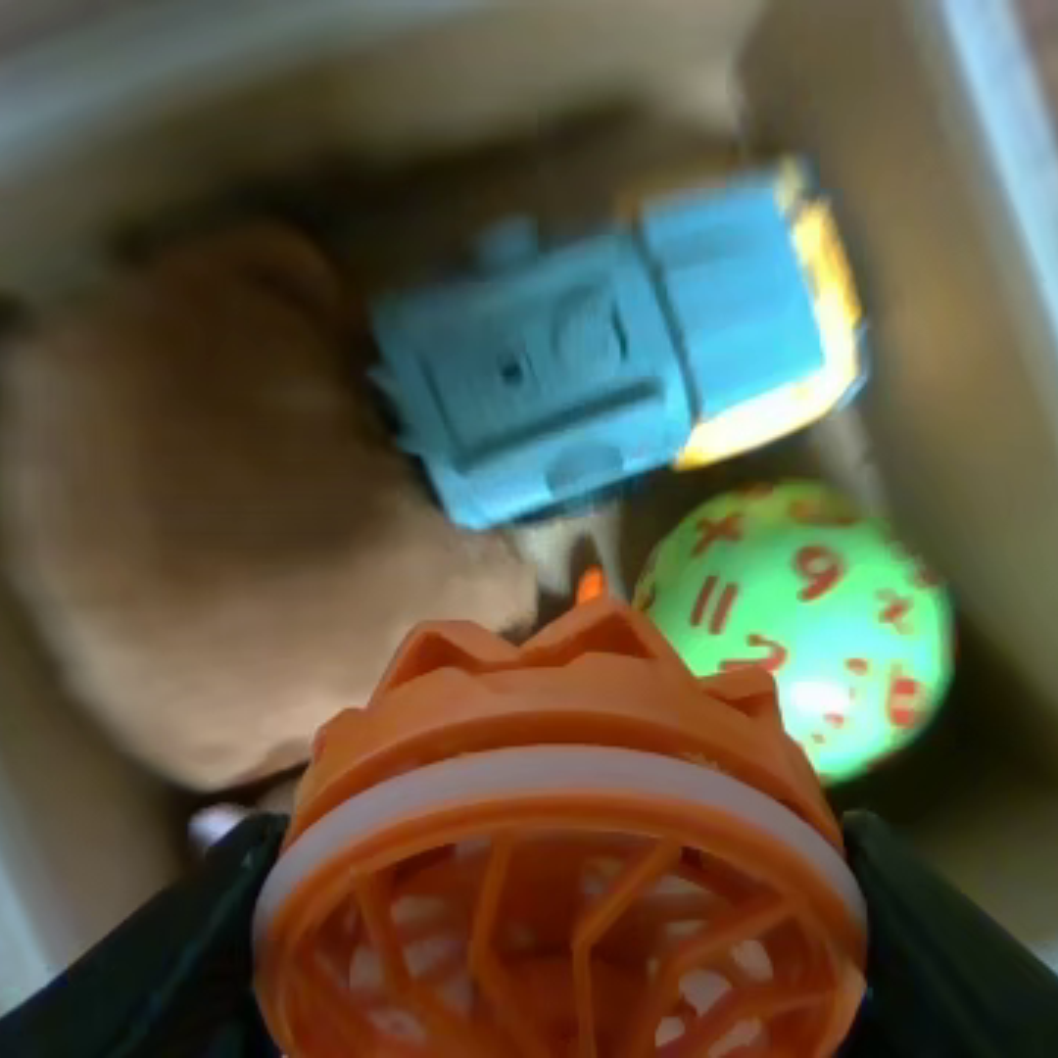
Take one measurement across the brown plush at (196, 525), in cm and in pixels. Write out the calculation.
Physical span ~ 6.4 cm
Endpoints: (39, 621), (375, 416)
Apparent span = sqrt((375 - 39)**2 + (621 - 416)**2) = 394 px
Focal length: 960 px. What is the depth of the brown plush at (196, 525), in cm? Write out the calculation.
Depth = focal length * physical span / apparent span = 960 * 6.4 / 394 = 15.6 cm
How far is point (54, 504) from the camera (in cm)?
14.7
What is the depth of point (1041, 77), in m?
0.24
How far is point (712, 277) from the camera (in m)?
0.17
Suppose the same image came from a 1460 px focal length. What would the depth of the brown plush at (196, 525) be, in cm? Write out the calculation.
Depth = focal length * physical span / apparent span = 1460 * 6.4 / 394 = 23.7 cm
